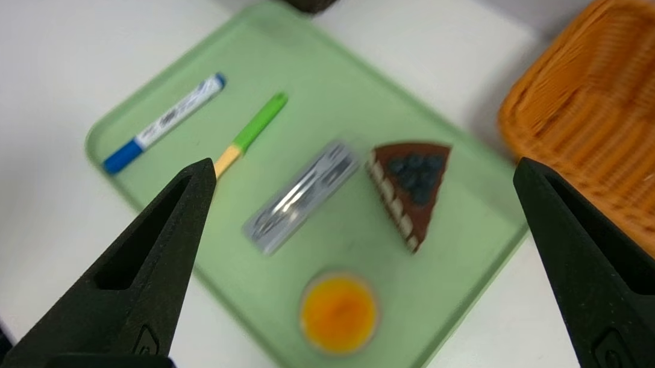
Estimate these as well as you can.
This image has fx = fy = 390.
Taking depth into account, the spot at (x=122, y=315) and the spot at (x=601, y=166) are 413 millimetres apart.
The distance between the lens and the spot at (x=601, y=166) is 359 millimetres.
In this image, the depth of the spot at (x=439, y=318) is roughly 322 millimetres.
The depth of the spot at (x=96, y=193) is 377 millimetres.
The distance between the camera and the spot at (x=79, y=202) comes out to 374 millimetres.
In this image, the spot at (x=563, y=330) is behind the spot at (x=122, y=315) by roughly 250 millimetres.
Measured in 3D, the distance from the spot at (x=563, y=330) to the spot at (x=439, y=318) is 101 millimetres.
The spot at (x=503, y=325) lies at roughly 319 millimetres from the camera.
